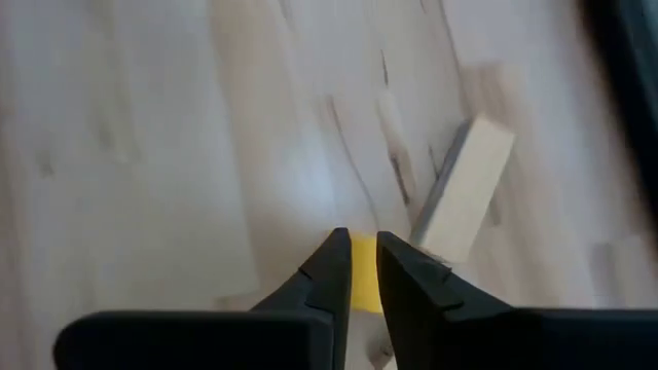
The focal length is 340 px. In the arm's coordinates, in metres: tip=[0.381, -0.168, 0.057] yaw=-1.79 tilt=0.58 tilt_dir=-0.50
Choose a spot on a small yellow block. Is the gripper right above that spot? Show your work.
Small yellow block: pixel (362, 278)
Going straight down, the gripper lands at: (335, 248)
Error right in the image ≈ 0.006 m
Error up in the image ≈ -0.013 m
Image right, in the arm's axes = (cos(yaw), sin(yaw)) = (cos(-1.79), sin(-1.79)) = (-0.217, -0.976)
Image up, in the arm's axes = (-sin(yaw), cos(yaw)) = (0.976, -0.217)
Move = error right × image right + error up × image up = 0.006 × (-0.217, -0.976) + (-0.013) × (0.976, -0.217) = (-0.014, -0.003) m
Target = tip + move = (0.381, -0.168) + (-0.014, -0.003) = (0.367, -0.171) m
Distance to move = √((-0.014)² + (-0.003)²) = 0.014 m
Lined up (within 0.02 m)? 0.014 < 0.02, so yes
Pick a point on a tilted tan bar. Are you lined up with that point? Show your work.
Tilted tan bar: pixel (460, 180)
Going straight down, the gripper lands at: (335, 248)
Error right in the image ≈ 0.057 m
Error up in the image ≈ 0.032 m
Image right, in the arm's axes = (cos(yaw), sin(yaw)) = (cos(-1.79), sin(-1.79)) = (-0.217, -0.976)
Image up, in the arm's axes = (-sin(yaw), cos(yaw)) = (0.976, -0.217)
Move = error right × image right + error up × image up = 0.057 × (-0.217, -0.976) + 0.032 × (0.976, -0.217) = (0.019, -0.063) m
Target = tip + move = (0.381, -0.168) + (0.019, -0.063) = (0.400, -0.231) m
Distance to move = √(0.019² + (-0.063)²) = 0.066 m
Lined up (within 0.02 m)? 0.066 ≥ 0.02, so no
